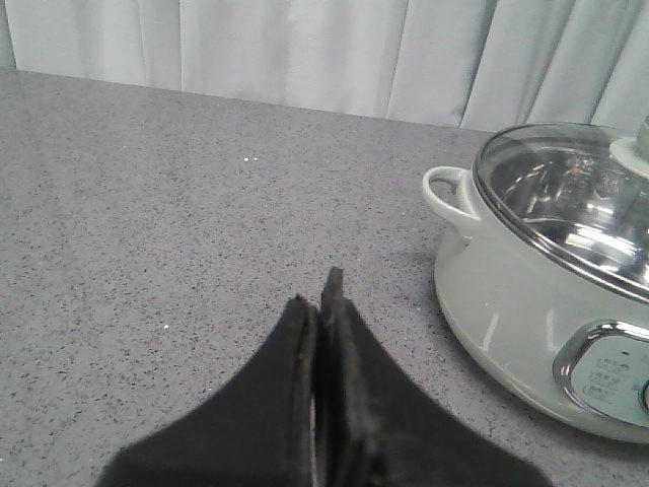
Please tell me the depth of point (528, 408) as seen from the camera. About 36.7 cm
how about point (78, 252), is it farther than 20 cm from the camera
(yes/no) Yes
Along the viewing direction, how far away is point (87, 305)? About 40.5 cm
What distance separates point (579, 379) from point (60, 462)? About 32.0 cm
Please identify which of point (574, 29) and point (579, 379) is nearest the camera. Point (579, 379)
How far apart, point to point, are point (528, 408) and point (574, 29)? About 53.7 cm
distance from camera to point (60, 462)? About 30.3 cm
